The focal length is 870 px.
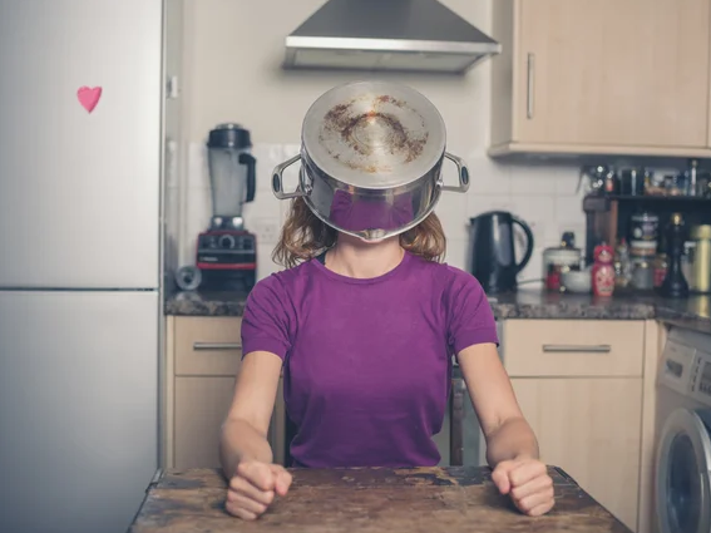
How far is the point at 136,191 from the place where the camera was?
2343 millimetres

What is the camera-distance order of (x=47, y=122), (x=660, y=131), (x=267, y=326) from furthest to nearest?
(x=660, y=131) → (x=47, y=122) → (x=267, y=326)

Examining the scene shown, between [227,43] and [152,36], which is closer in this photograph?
[152,36]

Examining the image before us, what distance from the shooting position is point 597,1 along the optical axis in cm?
271

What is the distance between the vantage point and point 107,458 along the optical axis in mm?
2360

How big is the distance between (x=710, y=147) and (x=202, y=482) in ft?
7.38

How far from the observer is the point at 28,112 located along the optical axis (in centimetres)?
232

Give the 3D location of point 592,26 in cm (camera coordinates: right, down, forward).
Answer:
(73, -74, 271)

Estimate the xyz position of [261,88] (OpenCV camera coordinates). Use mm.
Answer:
(-313, -593, 2912)

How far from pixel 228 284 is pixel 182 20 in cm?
89

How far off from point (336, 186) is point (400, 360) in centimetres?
40

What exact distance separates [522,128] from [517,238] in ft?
1.46

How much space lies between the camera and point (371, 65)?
2.87 m

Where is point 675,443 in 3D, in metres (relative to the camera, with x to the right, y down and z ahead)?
(0.82, 0.45, 2.24)

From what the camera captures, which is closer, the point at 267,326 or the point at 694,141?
the point at 267,326

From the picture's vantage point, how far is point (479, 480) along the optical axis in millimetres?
1047

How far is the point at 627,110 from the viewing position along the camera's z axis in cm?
273

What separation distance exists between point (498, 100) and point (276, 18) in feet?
2.58

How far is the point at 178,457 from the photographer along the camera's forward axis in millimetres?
2465

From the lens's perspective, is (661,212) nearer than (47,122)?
No

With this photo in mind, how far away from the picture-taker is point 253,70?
2908 mm

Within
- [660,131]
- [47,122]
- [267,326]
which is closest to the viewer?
[267,326]

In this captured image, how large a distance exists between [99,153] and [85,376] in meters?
0.60
